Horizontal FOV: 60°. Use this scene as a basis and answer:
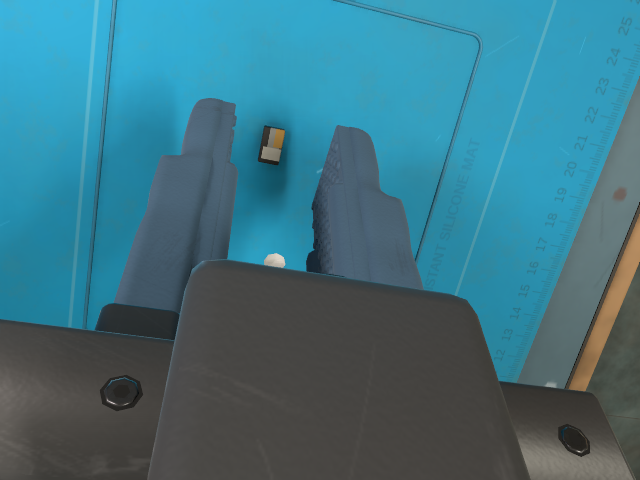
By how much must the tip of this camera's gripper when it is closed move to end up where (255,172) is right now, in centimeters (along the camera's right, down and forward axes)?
(-1.0, 0.1, 3.2)

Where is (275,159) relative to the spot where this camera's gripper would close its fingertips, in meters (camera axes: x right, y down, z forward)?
(-0.003, -0.003, 0.028)

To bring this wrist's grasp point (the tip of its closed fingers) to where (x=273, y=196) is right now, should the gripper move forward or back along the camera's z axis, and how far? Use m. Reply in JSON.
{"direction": "forward", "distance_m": 0.036}

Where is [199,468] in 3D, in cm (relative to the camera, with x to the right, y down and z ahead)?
(-0.9, 1.6, 4.0)

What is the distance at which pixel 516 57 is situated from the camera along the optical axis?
0.18 meters

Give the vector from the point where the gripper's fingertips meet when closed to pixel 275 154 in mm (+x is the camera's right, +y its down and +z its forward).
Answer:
(-3, -5, 28)

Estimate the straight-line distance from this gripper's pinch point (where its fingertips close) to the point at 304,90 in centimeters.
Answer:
3.6

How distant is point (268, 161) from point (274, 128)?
0.01 metres

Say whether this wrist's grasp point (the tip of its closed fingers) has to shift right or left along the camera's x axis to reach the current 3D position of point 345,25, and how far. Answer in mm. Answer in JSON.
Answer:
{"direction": "right", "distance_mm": 20}

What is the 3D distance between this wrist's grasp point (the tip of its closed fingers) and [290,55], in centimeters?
4.1

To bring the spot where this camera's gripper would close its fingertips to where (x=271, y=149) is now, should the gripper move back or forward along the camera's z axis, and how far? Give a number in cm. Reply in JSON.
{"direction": "forward", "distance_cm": 2.7}

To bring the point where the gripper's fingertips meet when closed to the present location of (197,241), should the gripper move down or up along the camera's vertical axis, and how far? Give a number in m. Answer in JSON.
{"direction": "down", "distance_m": 0.024}

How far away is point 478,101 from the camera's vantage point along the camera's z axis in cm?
18.9

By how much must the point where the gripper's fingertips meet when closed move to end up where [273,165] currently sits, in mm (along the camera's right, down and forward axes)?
(-4, -2, 32)

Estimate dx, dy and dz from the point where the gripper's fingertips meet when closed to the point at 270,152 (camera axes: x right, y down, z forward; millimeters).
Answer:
(-4, -5, 27)

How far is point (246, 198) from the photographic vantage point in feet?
0.63

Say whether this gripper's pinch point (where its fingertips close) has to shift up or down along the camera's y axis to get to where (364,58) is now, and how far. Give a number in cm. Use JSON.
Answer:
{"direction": "up", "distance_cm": 3.5}

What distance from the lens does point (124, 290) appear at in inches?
3.53
